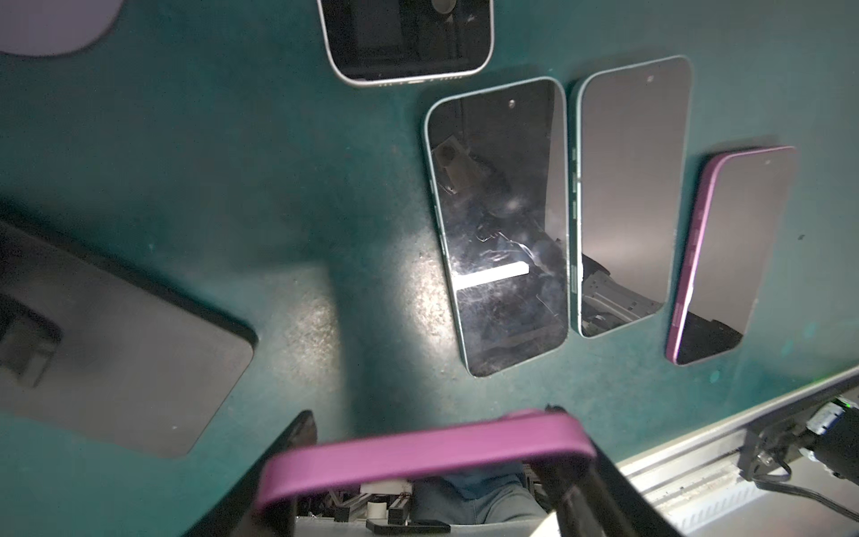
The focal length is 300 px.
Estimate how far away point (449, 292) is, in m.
0.17
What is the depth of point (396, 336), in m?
0.17
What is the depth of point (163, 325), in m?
0.13
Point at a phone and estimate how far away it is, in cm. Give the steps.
Pixel: (392, 41)
Opposite edges: (325, 43), (493, 43)
Span in the image = 493 - 325 = 168 px
True span ≈ 7.2 cm
Distance = focal length * true span / span in the image = 300 * 7.2 / 168 = 12.9 cm
